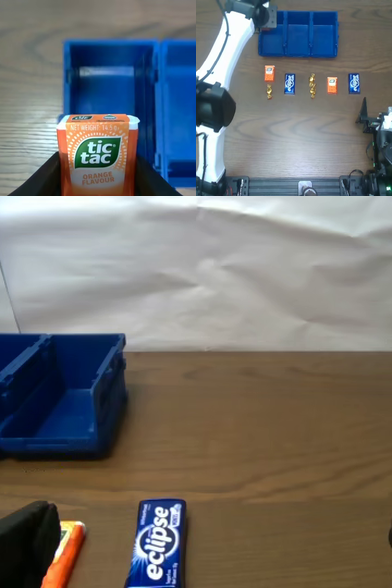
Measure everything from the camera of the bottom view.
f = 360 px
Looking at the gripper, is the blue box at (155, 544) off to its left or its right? left
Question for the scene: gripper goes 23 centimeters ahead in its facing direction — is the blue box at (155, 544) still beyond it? no
